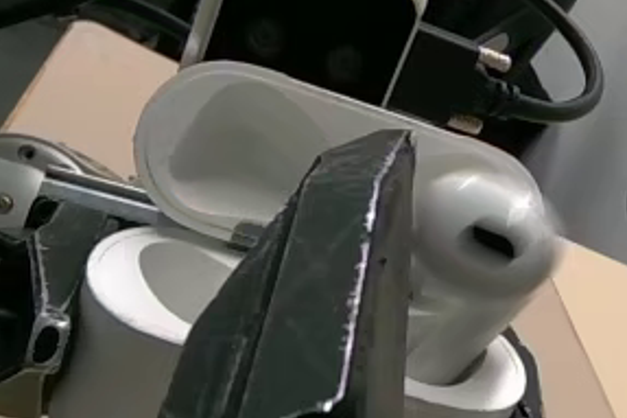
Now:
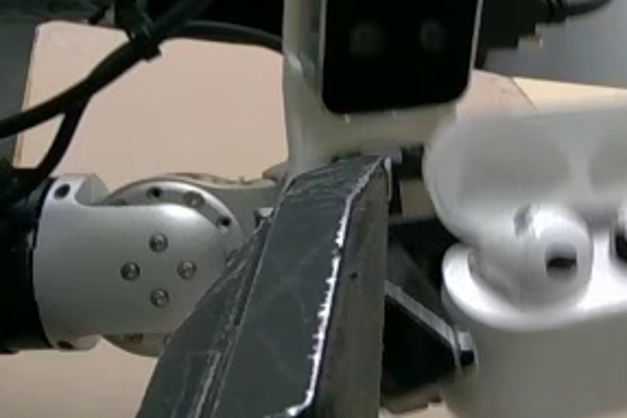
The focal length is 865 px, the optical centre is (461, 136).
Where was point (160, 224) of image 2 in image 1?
moved
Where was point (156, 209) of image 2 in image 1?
moved
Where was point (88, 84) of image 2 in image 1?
moved
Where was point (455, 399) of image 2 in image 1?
out of view
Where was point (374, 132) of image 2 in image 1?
hidden
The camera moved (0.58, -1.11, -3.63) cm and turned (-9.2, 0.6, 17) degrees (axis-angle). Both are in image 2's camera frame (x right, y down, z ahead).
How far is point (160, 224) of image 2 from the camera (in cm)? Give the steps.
Same point in image 1: it moved, so can't triangulate
Estimated depth ≈ 26.0 cm
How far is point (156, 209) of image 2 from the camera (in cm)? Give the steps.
Same point in image 1: it moved, so can't triangulate
Estimated depth ≈ 26.3 cm
